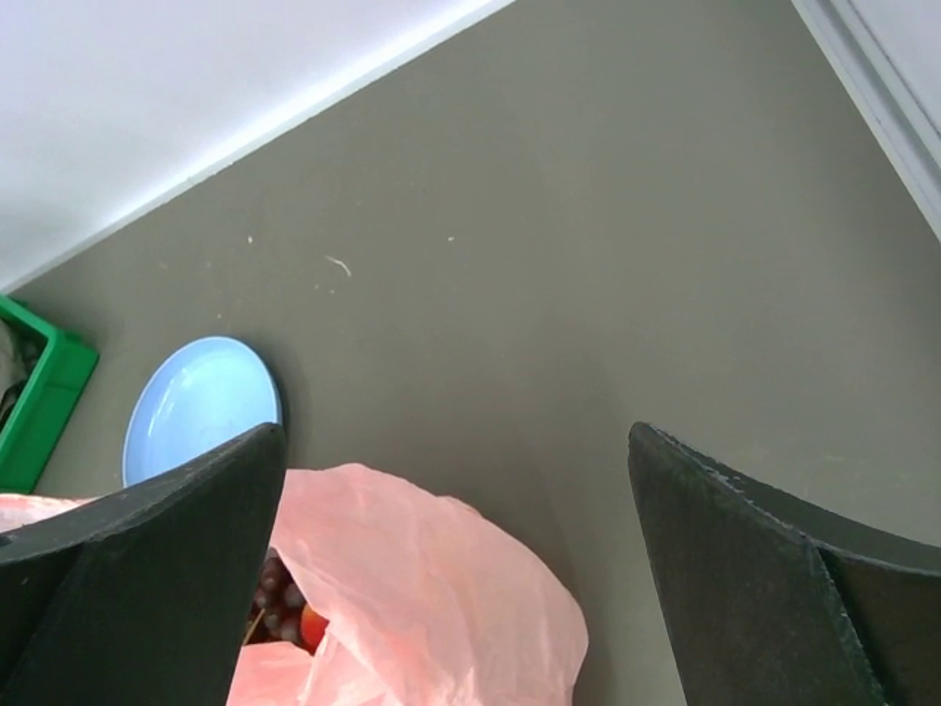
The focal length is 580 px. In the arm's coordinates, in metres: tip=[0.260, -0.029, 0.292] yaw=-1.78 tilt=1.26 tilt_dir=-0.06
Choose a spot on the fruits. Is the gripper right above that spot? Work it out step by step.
Fruits: pixel (287, 609)
Where the gripper would land: (633, 517)
Error right in the picture ≈ -0.239 m
Error up in the picture ≈ -0.061 m
Picture right, in the arm's axes = (cos(yaw), sin(yaw)) = (cos(-1.78), sin(-1.78)) = (-0.208, -0.978)
Picture up, in the arm's axes = (-sin(yaw), cos(yaw)) = (0.978, -0.208)
Move = error right × picture right + error up × picture up = -0.239 × (-0.208, -0.978) + (-0.061) × (0.978, -0.208) = (-0.010, 0.246) m
Goal = tip + move = (0.260, -0.029) + (-0.010, 0.246) = (0.250, 0.217) m
Length of the move = √((-0.010)² + 0.246²) = 0.246 m
Lined up (within 0.02 m)? 0.246 ≥ 0.02, so no
